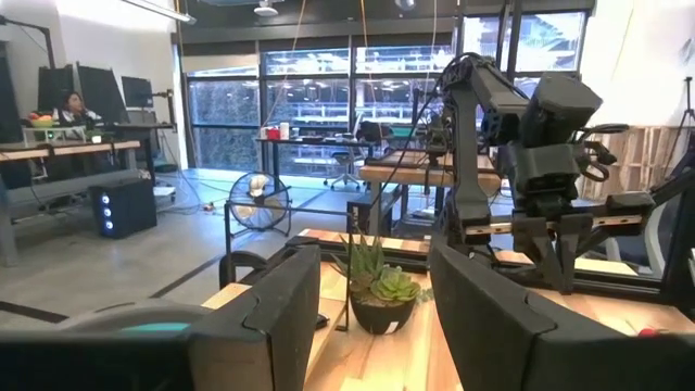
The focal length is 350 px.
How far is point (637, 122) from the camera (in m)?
3.44
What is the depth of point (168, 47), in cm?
477.4
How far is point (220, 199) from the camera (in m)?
4.17
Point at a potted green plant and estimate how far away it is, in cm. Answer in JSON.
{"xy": [384, 292], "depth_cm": 50.5}
